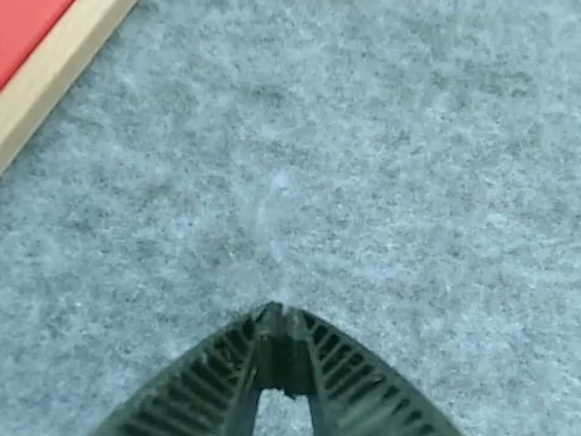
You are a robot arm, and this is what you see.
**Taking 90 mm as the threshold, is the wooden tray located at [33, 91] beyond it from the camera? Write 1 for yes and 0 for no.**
1

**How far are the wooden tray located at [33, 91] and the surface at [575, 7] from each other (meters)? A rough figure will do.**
0.18

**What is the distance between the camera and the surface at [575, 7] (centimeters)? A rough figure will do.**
19

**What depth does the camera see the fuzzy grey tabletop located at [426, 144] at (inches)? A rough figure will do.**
7

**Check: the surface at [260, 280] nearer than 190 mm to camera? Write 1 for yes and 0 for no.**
1

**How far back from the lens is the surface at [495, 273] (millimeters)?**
157

